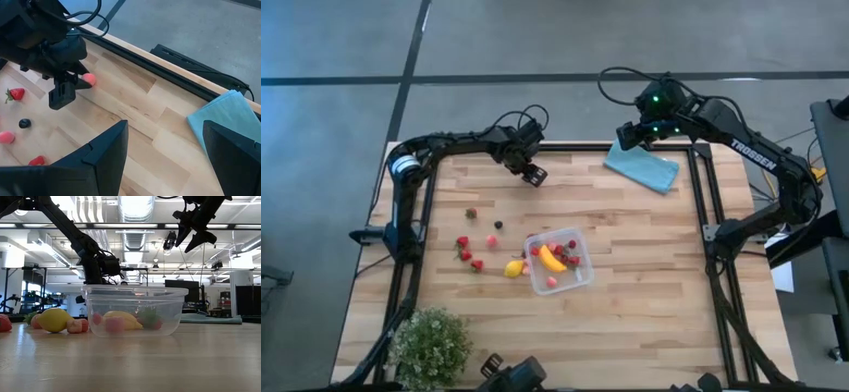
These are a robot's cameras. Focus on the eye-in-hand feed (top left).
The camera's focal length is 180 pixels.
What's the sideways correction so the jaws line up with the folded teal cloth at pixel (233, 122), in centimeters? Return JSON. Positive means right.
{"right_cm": 14.2}
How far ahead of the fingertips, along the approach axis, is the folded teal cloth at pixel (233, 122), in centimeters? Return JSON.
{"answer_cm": 20.2}
